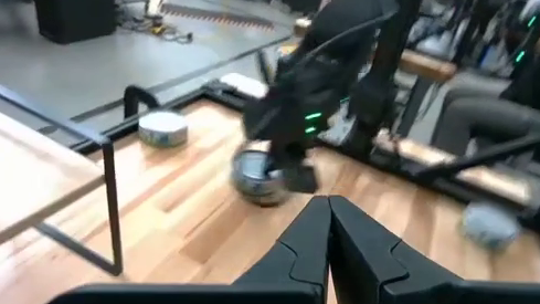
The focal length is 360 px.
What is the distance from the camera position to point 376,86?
63.4 centimetres

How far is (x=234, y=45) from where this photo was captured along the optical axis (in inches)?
153.98

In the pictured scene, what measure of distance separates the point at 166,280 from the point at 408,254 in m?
0.404

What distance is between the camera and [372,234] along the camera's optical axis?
0.247 feet

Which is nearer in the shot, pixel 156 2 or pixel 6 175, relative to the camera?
pixel 6 175

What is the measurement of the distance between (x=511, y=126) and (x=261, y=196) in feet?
5.249

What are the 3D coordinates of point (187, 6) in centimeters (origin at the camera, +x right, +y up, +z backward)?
(-108.7, 192.7, -480.4)

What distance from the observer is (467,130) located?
1.750m

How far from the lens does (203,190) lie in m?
0.567

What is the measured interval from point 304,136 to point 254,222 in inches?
6.68

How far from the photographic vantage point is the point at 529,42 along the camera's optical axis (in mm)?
1553

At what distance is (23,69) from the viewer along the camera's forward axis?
2682mm

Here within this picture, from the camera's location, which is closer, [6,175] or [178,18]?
[6,175]

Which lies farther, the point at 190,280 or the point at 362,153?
the point at 362,153

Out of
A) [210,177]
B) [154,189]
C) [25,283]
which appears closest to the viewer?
[25,283]

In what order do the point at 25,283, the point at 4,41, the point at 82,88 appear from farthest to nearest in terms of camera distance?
the point at 4,41, the point at 82,88, the point at 25,283

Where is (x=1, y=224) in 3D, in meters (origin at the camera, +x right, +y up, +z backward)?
(-0.193, -0.053, -0.271)

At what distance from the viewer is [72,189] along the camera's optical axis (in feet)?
1.029

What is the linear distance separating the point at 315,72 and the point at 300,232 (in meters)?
0.350

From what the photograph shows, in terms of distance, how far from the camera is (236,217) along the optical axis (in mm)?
528

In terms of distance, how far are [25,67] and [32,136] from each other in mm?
2857

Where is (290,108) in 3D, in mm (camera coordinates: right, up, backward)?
(24, 49, -404)

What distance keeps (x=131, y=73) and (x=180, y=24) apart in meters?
1.472
